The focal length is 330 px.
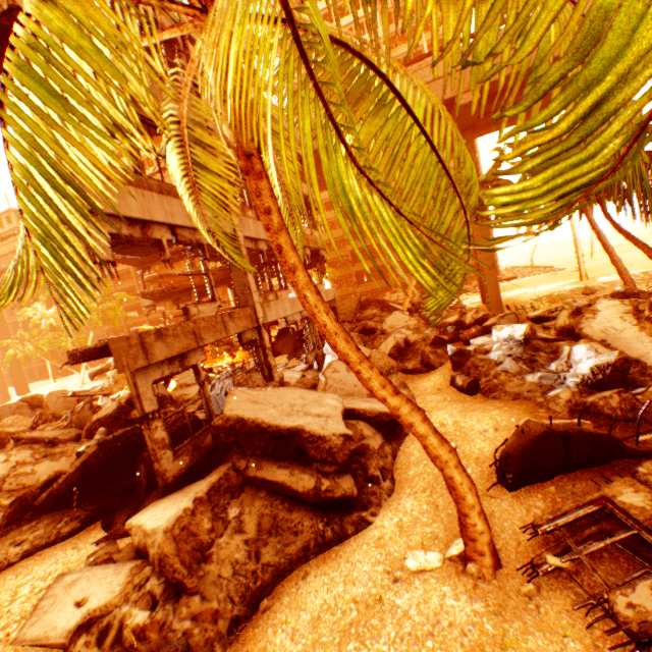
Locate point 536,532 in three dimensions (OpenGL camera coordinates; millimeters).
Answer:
(3174, -3112, -4918)

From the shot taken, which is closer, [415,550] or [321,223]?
[415,550]

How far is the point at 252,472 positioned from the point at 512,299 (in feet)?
106

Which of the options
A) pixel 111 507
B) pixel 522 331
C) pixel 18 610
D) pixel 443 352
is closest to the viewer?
pixel 18 610

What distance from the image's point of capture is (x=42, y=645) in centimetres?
461

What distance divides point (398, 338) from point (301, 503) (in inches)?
384

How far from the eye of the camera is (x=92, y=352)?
686 cm

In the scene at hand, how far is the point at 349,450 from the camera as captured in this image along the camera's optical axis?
243 inches

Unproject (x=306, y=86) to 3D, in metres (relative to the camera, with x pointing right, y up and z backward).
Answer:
(-0.08, 0.91, -1.24)

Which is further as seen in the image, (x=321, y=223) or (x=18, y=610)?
(x=321, y=223)

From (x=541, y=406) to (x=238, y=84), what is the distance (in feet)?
31.6

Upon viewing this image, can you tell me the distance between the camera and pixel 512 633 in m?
3.85

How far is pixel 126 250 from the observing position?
1011 cm

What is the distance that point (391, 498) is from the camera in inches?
247

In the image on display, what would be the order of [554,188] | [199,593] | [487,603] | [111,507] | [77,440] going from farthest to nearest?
[77,440], [111,507], [199,593], [487,603], [554,188]

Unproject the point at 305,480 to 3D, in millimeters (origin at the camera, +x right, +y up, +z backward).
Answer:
(-393, -2907, -6141)

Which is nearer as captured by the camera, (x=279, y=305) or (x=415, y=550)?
(x=415, y=550)

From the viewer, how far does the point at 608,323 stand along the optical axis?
31.9 feet

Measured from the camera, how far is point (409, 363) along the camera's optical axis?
13.5m

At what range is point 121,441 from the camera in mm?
7539

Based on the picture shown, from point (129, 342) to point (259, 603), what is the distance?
4.91 meters

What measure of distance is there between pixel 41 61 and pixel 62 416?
1464cm

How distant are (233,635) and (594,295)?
33350 mm
